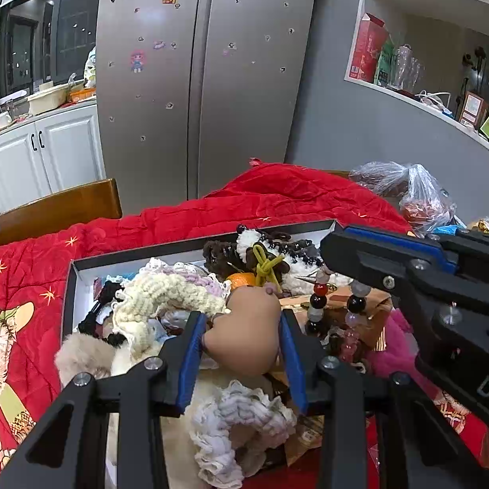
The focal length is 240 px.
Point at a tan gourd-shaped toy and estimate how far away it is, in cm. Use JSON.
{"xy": [243, 341], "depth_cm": 9.1}
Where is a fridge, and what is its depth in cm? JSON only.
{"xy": [199, 70], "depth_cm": 75.6}
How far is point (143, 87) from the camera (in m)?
0.733
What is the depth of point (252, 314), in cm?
10.1
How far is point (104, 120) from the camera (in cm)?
76.2
